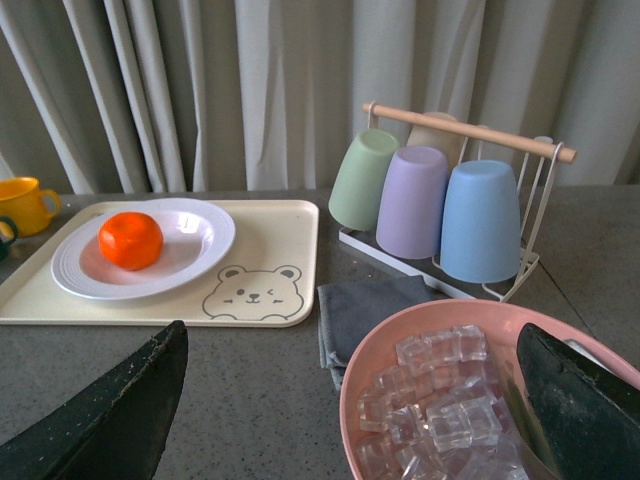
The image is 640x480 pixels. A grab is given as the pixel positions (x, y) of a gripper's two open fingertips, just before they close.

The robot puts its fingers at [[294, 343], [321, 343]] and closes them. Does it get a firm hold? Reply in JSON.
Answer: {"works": false, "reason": "misses"}

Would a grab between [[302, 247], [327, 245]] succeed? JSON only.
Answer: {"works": true}

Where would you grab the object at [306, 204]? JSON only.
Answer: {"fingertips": [[303, 254], [324, 254]]}

